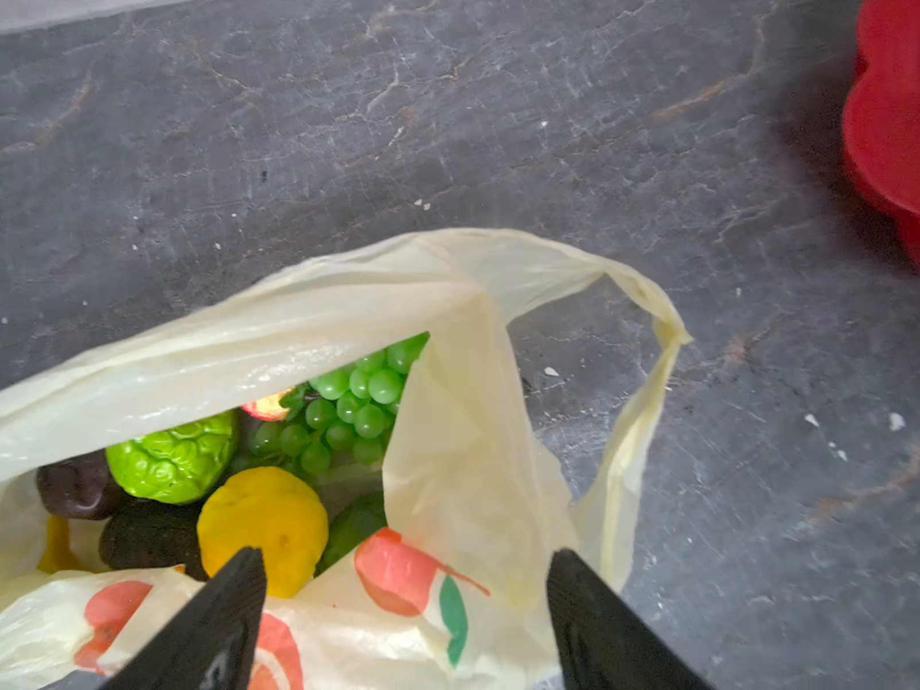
Prompt: The bumpy fruit seen at 169,466 would end up on which side, left or right, if the picture were turned through 360°?
Response: left

Prompt: Taking the bumpy fruit seen at 169,466 as zero, is the gripper's sideways error toward the camera's left or right?
Response: right

Prompt: To shove the lemon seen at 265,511 toward the middle of the image, which side of it do you press on, left or right?
Response: left

